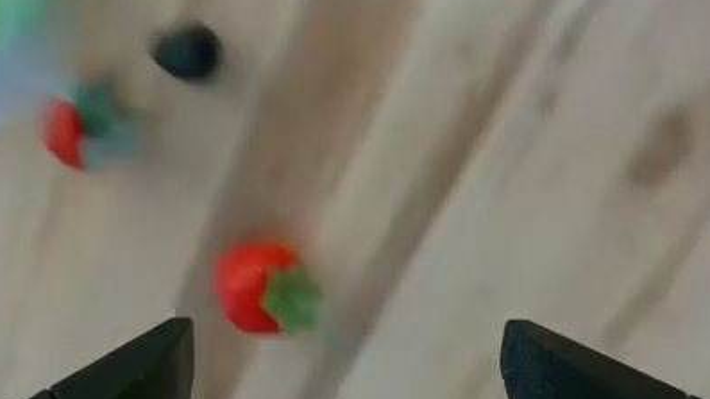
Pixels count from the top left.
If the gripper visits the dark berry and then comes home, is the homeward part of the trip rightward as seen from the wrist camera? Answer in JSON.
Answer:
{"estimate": "yes"}
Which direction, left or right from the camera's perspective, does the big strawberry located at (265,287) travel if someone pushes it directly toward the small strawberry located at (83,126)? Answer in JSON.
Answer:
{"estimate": "left"}
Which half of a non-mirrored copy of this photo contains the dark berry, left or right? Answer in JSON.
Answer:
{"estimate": "left"}
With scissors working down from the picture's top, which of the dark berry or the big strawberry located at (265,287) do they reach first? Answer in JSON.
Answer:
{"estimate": "the dark berry"}
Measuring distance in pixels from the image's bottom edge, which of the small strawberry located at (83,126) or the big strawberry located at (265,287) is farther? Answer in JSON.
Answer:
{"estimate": "the small strawberry"}
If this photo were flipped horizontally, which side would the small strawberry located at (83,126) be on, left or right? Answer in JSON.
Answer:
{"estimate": "right"}
